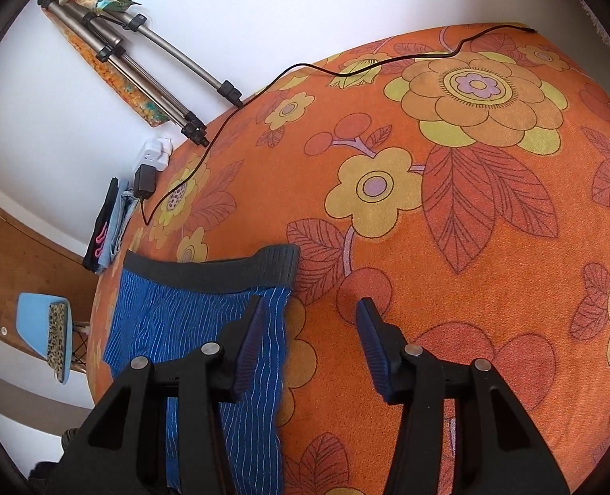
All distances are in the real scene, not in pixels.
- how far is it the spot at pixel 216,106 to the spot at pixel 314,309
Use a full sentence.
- The 3D distance between the spot at pixel 216,106 and the spot at pixel 314,309 comes to 42.1 centimetres.
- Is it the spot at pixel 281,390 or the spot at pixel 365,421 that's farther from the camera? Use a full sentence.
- As for the spot at pixel 281,390 and the spot at pixel 365,421, the farther away is the spot at pixel 281,390.
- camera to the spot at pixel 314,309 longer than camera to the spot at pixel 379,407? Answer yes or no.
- Yes
